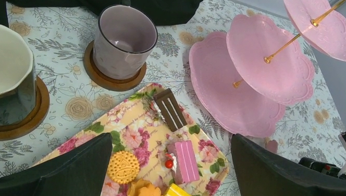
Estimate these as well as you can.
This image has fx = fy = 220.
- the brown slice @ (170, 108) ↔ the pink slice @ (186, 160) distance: 88mm
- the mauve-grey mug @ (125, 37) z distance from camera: 394mm
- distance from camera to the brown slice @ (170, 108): 374mm
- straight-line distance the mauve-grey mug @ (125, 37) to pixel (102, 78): 83mm
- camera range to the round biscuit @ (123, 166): 319mm
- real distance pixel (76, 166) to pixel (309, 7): 409mm
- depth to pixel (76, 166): 93mm
